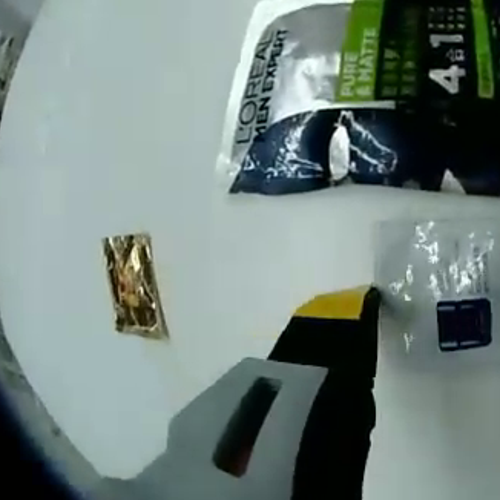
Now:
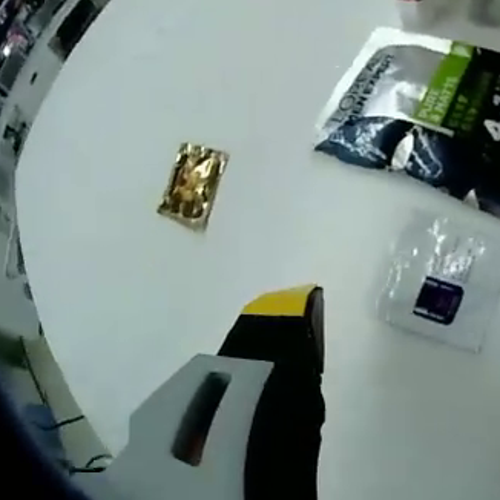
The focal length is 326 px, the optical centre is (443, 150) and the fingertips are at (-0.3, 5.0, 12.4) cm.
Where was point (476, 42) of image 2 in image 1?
out of view
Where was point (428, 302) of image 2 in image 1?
[453, 332]
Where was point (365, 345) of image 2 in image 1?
[403, 403]
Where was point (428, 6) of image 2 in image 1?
out of view
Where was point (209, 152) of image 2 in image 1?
[130, 240]
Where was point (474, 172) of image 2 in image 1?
[440, 147]
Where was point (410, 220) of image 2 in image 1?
[385, 238]
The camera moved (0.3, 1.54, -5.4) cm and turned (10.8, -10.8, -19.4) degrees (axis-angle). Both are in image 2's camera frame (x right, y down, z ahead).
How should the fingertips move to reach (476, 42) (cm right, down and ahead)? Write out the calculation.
Match in image 1: out of view, so can't triangulate
Depth by eye ≈ 23.8 cm
Right of the camera ≈ 2.5 cm
Down from the camera ≈ -8.3 cm
From the fingertips = (right, down, depth) − fingertips = (2.5, -8.3, 23.8) − (-0.3, 5.0, 12.4) = (2.8, -13.3, 11.4) cm
Is that point where the fingertips would close? no
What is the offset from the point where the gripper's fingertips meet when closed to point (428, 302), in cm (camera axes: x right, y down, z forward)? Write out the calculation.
Match in image 1: (453, 332)
Lens distortion: significant, but it mostly cancels in the depth
Without the rotation = (453, 332) rotated by (-10.8, 10.8, 19.4) degrees = (438, 426)
Parallax in y = 426 − 302 = 124 px
Pixels from centre = 426 − 150 = 276 px
Depth = (focal length × move down − pixels from centre × move ahead) / parallax = (326 × 1.54 − 276 × (-5.4)) / 124 = (502.04 − (-1490.4)) / 124 = 1992.44 / 124 = 16.1 cm
Right of the camera ≈ -0.8 cm
Down from the camera ≈ 8.2 cm
From the fingertips = (right, down, depth) − fingertips = (-0.8, 8.2, 16.1) − (-0.3, 5.0, 12.4) = (-0.5, 3.2, 3.7) cm
Is that point where the fingertips would close? no
